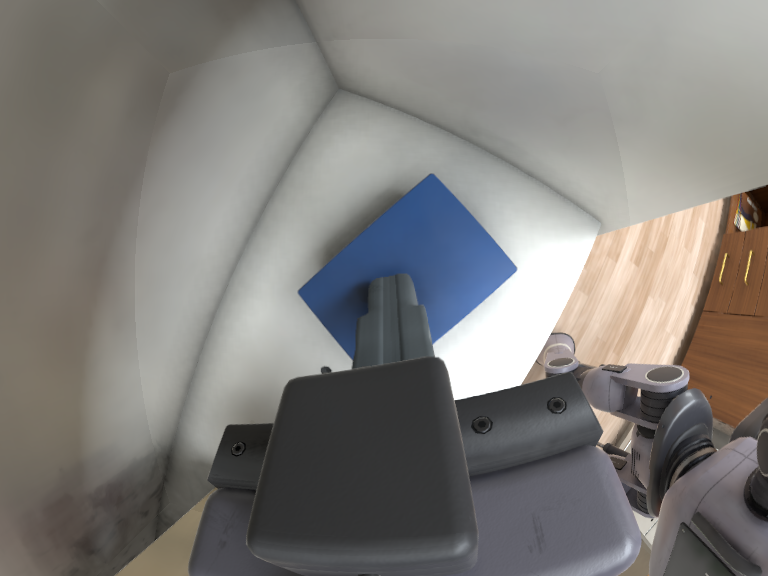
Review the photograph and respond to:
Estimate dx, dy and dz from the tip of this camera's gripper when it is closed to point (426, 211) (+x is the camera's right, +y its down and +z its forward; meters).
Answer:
(0.017, -0.046, 0.005)

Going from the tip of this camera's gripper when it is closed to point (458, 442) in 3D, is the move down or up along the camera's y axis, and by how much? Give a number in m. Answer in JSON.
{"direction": "down", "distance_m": 0.016}

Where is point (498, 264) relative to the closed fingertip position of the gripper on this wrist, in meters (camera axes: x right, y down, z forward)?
(0.054, -0.018, 0.000)

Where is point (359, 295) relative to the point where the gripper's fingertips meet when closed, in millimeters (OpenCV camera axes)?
(-19, -2, 10)

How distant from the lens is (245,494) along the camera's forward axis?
0.06 meters

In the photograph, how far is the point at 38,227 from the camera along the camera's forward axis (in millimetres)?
68

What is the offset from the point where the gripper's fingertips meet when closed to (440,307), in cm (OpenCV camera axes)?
(2.4, 0.4, 0.4)

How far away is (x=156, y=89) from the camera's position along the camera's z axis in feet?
0.30

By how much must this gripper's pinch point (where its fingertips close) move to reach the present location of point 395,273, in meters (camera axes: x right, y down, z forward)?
(0.000, -0.013, 0.007)

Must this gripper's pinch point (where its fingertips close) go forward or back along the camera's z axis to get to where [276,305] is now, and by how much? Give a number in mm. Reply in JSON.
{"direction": "forward", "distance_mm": 68}

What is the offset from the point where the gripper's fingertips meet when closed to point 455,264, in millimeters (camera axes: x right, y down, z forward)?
(31, -18, 3)

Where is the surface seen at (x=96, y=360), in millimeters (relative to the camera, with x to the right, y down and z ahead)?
(-163, 41, 124)

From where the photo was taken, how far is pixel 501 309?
20.6 cm

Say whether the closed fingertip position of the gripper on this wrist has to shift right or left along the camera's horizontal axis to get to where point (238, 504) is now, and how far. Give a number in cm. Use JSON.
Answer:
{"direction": "left", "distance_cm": 3.8}

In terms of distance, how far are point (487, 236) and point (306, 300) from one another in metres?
0.10

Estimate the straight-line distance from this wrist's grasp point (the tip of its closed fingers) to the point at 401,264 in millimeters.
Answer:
19

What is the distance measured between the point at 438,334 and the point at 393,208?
0.07 meters

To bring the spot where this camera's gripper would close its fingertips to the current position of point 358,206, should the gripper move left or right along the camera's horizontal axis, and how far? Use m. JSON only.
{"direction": "left", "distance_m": 0.024}

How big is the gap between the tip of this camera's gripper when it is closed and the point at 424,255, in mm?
28

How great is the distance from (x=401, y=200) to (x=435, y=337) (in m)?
0.07
